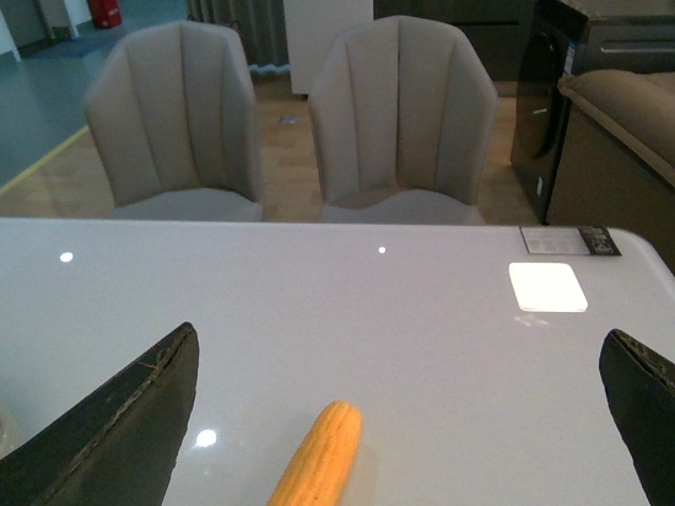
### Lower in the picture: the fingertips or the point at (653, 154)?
the fingertips

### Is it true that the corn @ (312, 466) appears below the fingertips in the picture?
yes

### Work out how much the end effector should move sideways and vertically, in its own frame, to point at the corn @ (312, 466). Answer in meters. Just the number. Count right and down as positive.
(-0.045, 0.281)

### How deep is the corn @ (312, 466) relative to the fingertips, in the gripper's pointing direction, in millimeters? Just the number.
165

